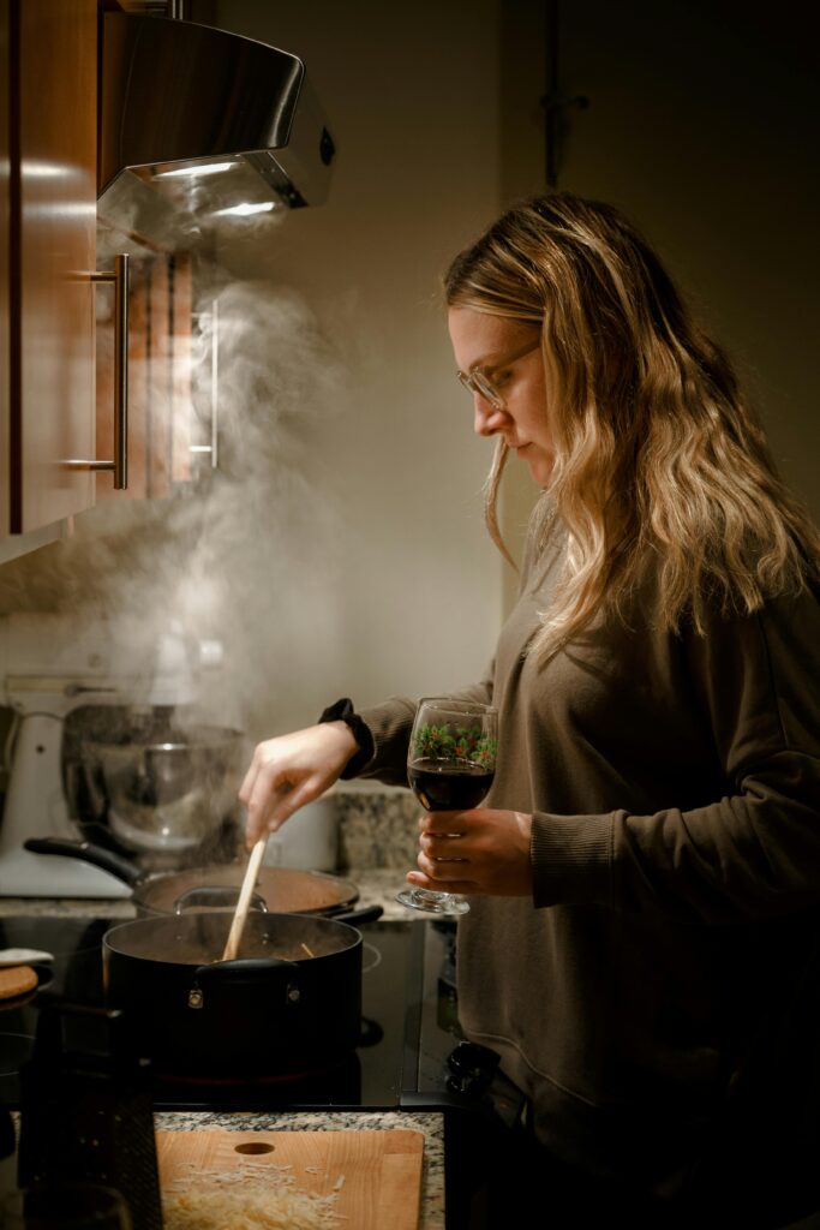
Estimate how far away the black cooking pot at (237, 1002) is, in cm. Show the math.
Opposite edges: (106, 994), (362, 994)
True size ≈ 26.8 cm
Size in the image = 362 - 106 = 256 px
Focal length ≈ 1240 px
Distance from the camera = focal length × true size / size in the image = 1240 × 26.8 / 256 = 129.8 cm
